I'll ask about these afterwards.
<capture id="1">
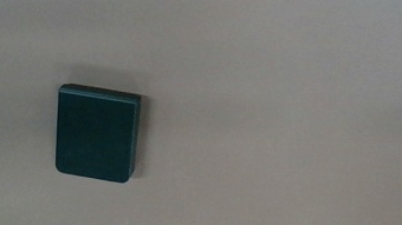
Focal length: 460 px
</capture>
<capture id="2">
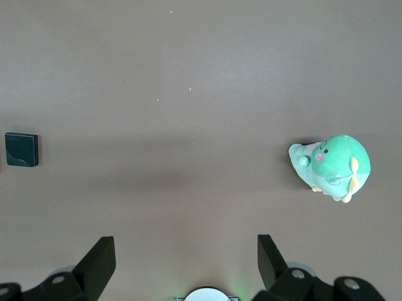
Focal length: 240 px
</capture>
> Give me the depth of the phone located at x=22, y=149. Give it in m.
about 0.610 m
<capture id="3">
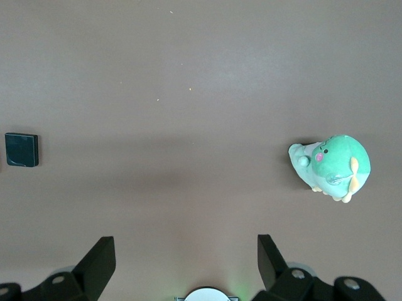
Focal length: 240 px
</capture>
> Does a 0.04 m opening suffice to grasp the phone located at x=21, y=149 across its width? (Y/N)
N
